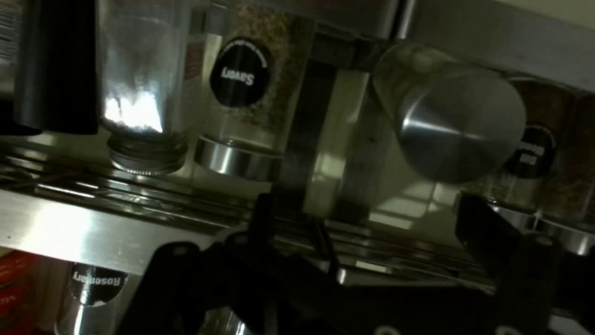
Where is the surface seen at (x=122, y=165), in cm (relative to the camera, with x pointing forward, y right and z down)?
(19.2, -10.0, -0.2)

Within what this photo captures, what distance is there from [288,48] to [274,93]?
0.072ft

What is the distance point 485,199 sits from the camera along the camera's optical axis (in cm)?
19.9

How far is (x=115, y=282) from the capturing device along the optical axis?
0.189 meters

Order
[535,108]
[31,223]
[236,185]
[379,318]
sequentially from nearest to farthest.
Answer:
[379,318]
[31,223]
[535,108]
[236,185]

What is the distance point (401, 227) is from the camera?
24.5 cm

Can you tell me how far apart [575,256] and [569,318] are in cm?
8.4

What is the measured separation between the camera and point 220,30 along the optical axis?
0.699 ft

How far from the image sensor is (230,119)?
0.159 meters

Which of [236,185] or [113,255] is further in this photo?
[236,185]

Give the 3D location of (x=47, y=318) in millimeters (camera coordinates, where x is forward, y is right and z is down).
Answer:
(236, -174, 103)

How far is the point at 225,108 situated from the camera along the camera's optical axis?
158 millimetres

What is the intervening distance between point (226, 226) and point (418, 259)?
0.410 feet

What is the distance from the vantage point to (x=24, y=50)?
6.73 inches

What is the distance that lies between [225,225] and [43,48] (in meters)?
0.127

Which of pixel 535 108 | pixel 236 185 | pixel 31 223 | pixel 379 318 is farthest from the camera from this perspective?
pixel 236 185

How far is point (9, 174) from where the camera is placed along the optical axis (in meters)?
0.189

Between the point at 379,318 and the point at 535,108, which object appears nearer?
the point at 379,318

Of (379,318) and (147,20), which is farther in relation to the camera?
(147,20)

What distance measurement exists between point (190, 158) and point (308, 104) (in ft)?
0.288

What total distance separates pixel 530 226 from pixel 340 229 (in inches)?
4.39

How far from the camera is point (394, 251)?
0.227 meters

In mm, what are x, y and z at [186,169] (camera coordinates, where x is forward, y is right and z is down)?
(233, -78, 0)
